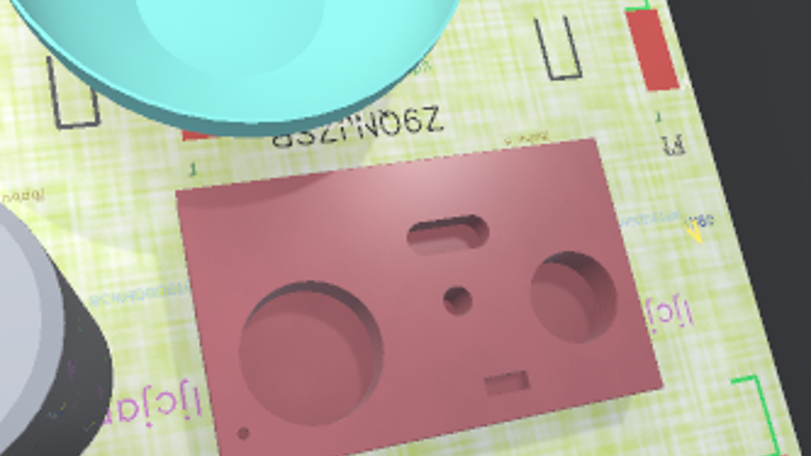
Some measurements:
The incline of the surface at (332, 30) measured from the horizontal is 28°.
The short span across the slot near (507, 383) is 0.007m.
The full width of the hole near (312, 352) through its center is 0.051m.
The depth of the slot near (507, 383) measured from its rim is 0.005m.
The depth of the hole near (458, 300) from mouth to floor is 0.021m.
